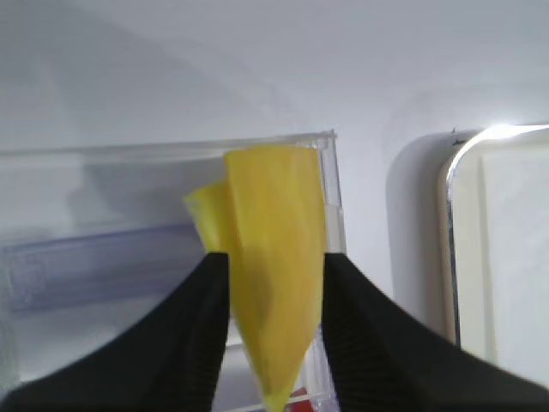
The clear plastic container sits 22cm from the camera.
